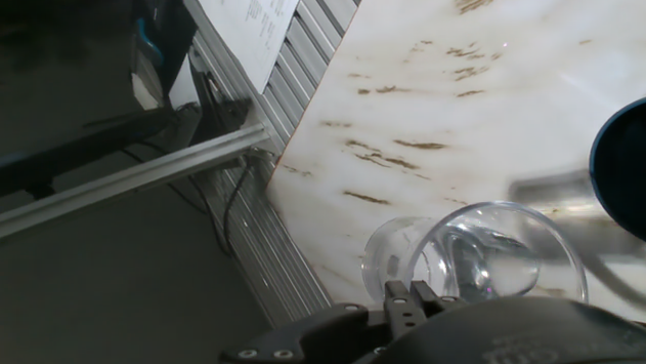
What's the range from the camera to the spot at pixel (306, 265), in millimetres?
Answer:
About 795 mm from the camera.
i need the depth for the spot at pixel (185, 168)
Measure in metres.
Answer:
It's 0.66 m away.
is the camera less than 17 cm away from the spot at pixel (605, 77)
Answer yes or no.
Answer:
No
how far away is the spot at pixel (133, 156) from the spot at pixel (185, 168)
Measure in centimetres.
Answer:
Looks like 41 cm.
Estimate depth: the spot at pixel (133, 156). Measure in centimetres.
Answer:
Roughly 101 cm.
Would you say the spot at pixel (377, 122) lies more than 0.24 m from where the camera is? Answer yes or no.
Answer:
Yes
